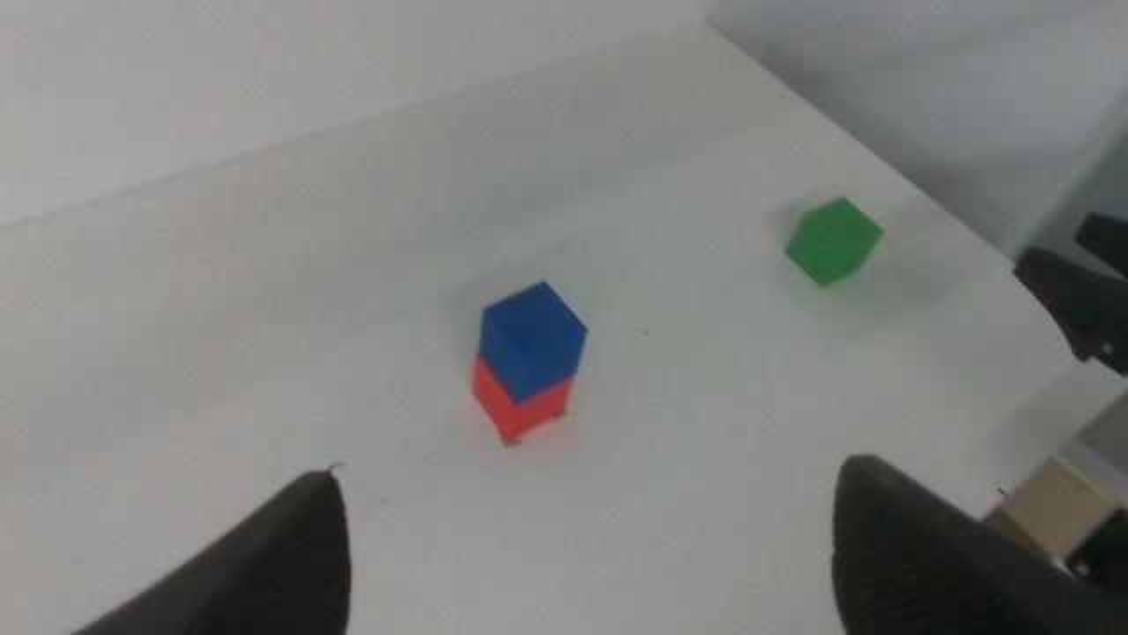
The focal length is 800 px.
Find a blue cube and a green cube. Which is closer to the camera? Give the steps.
Blue cube: at (534, 332), depth ≈ 50.3 cm
Green cube: at (836, 237), depth ≈ 67.2 cm
Compare the depths: 50.3 < 67.2
Closer: blue cube
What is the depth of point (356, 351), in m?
0.609
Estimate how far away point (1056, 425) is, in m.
0.649
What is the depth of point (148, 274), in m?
0.628
